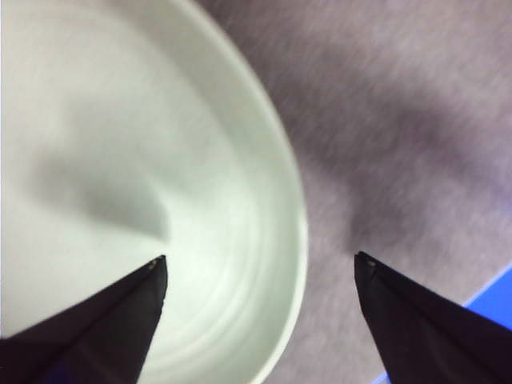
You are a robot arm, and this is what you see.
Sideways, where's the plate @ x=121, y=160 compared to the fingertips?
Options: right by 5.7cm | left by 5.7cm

left by 5.7cm

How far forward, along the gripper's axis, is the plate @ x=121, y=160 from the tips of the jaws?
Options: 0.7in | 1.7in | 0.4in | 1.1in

1.1in

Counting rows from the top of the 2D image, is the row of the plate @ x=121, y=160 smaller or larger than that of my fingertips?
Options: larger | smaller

smaller

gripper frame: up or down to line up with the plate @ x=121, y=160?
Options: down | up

up

